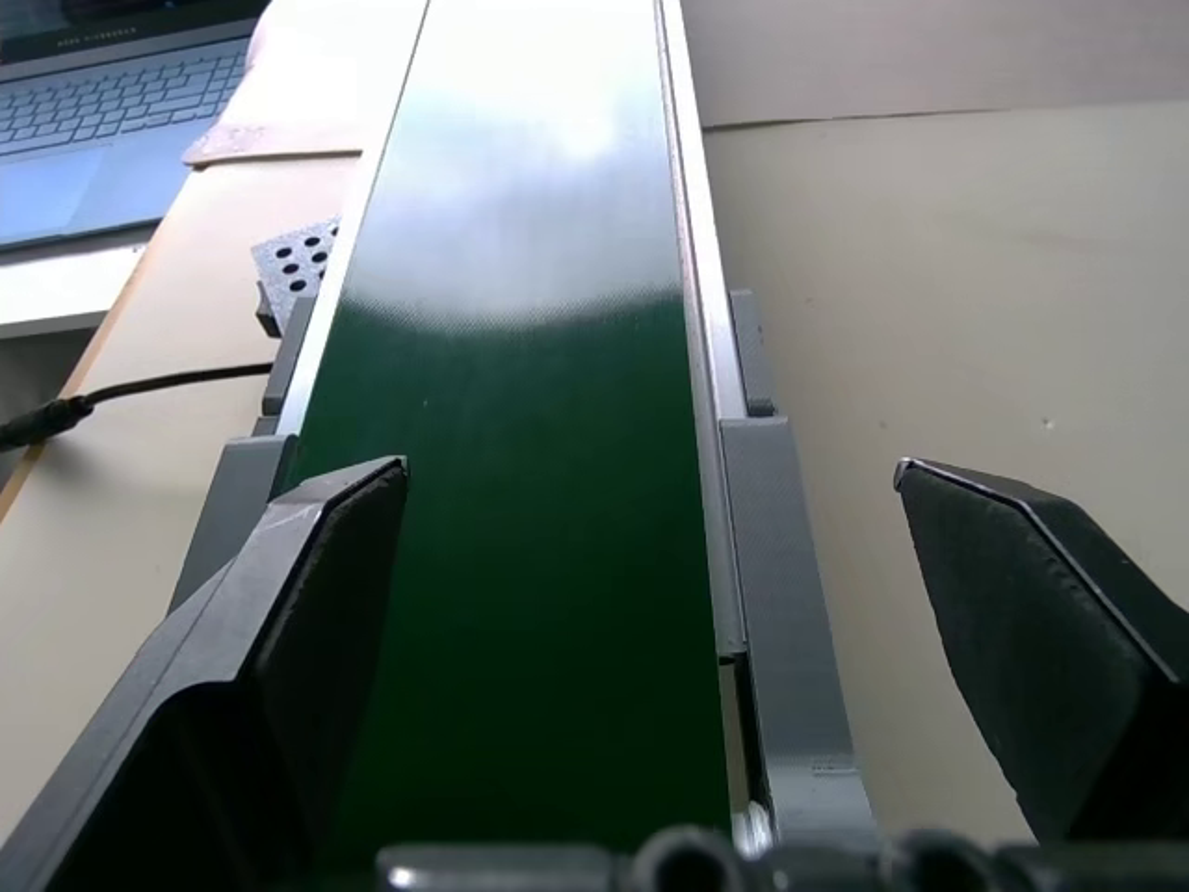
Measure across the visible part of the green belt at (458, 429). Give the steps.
Real span: about 7.7 cm
Edges: (300, 444), (691, 409)
Span in the image = sqrt((691 - 300)^2 + (444 - 409)^2) = 393 px
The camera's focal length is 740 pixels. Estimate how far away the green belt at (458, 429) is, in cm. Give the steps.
Depth = focal length * real span / span in the image = 740 * 7.7 / 393 = 14.5 cm
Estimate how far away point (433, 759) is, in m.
0.09
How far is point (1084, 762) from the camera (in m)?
0.07
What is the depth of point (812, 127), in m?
0.32
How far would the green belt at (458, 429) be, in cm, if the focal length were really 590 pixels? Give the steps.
Depth = focal length * real span / span in the image = 590 * 7.7 / 393 = 11.6 cm
